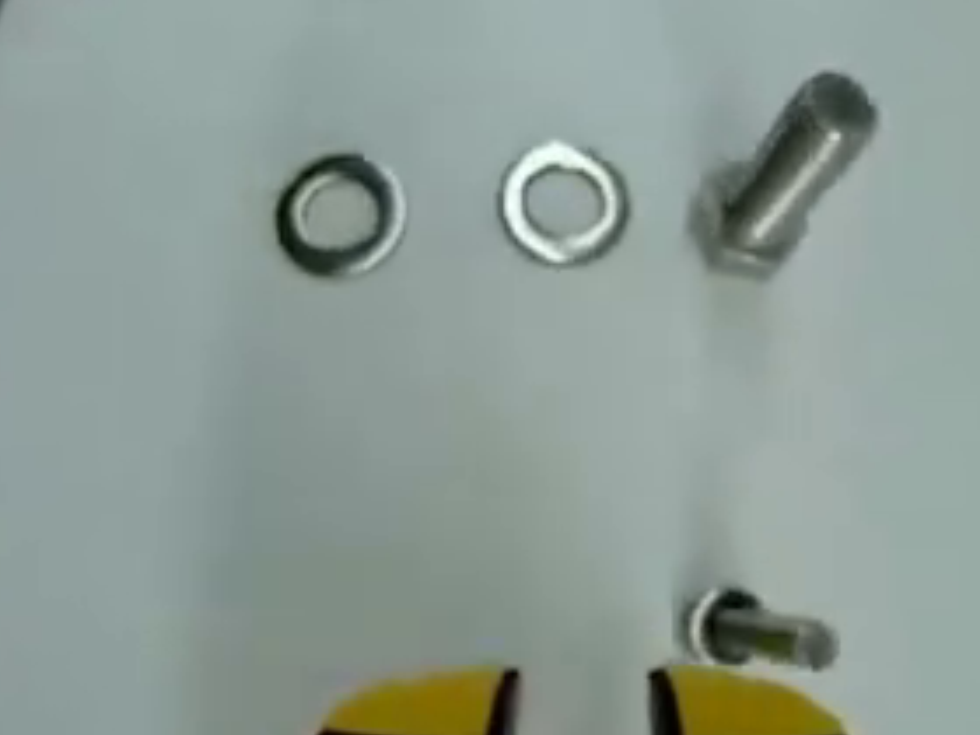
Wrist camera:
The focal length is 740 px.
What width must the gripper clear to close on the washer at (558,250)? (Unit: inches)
1.4 in
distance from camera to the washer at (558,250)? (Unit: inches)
7.7 in
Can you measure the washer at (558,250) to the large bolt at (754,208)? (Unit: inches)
2.1 in
